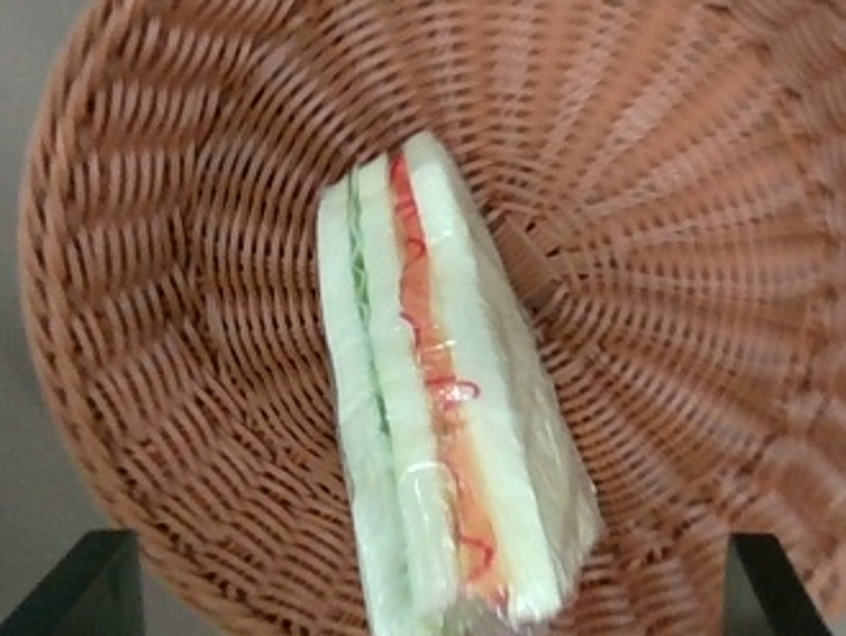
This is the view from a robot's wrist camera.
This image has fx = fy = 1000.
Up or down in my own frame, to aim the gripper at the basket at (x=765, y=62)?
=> It's up.
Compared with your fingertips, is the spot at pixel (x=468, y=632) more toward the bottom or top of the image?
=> The spot at pixel (x=468, y=632) is nearer the bottom of the image than the fingertips.
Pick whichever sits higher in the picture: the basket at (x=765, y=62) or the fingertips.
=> The basket at (x=765, y=62) is higher in the picture.
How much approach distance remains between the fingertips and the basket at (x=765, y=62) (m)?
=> The basket at (x=765, y=62): 0.170 m.
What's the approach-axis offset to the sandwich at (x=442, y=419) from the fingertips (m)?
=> About 0.098 m along the axis.
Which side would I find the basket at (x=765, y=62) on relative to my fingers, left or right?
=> Right, no doubt.
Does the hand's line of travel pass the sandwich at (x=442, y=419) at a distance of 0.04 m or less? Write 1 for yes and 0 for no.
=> 1
